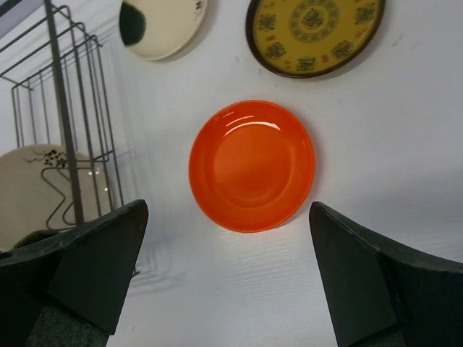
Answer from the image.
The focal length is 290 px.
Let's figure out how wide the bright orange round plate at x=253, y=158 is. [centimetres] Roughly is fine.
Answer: approximately 15 centimeters
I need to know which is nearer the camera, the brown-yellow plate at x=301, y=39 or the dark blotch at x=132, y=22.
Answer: the brown-yellow plate
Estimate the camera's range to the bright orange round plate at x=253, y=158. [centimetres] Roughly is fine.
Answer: approximately 33 centimeters
